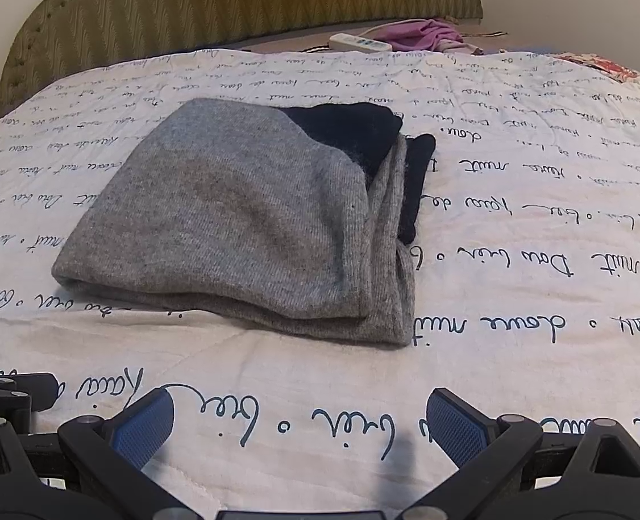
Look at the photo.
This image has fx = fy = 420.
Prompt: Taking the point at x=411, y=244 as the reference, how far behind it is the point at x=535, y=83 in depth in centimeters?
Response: 31.7 centimeters.

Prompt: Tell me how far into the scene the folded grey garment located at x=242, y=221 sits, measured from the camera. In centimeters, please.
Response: 24.5 centimeters.

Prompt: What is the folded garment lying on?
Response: A bed with a printed sheet

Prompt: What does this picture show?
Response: A folded grey and dark garment lies on a bed covered with a white sheet printed with cursive writing, with a gripper's jaws at the bottom edge.

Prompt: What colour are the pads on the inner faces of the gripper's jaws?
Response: Blue

